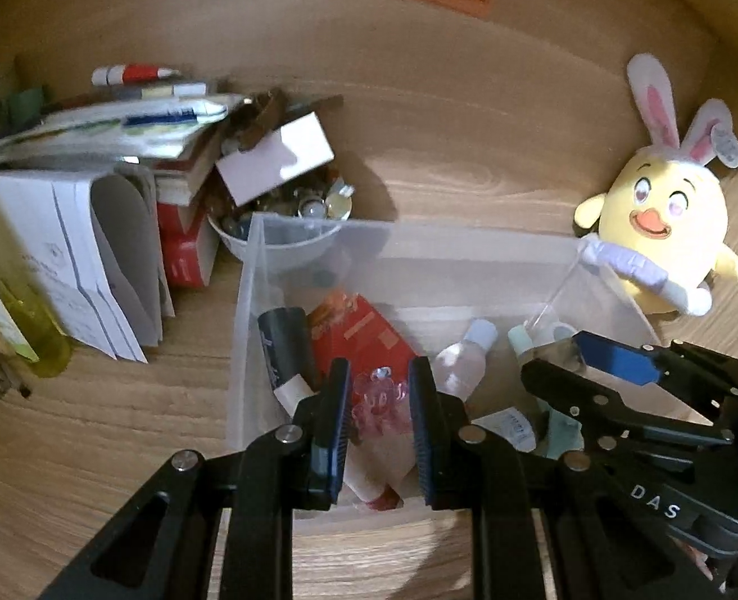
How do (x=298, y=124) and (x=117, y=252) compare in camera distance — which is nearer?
(x=117, y=252)

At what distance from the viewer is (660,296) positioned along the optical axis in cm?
23.4

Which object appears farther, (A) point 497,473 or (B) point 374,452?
(B) point 374,452

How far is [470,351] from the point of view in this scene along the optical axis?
216 mm

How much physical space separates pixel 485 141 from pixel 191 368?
1.009 feet

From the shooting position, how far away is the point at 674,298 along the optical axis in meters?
0.224

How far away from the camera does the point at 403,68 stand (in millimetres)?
229

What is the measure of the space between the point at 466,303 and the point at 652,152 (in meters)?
0.267

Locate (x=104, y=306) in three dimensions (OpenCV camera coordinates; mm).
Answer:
(-145, 6, 148)

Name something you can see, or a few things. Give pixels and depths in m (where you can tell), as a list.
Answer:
- clear plastic bin (411, 241)
- white box (275, 157): 0.200 m

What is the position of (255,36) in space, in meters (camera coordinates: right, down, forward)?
(-0.087, -0.194, 0.191)

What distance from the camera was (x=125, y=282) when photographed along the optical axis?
0.504ft

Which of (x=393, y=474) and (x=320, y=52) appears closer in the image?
(x=393, y=474)

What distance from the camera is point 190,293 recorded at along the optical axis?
23.9 cm

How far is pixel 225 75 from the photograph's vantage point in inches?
8.24

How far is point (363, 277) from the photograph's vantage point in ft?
0.770

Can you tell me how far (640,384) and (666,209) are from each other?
0.211m

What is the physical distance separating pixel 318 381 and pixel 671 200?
0.345 metres
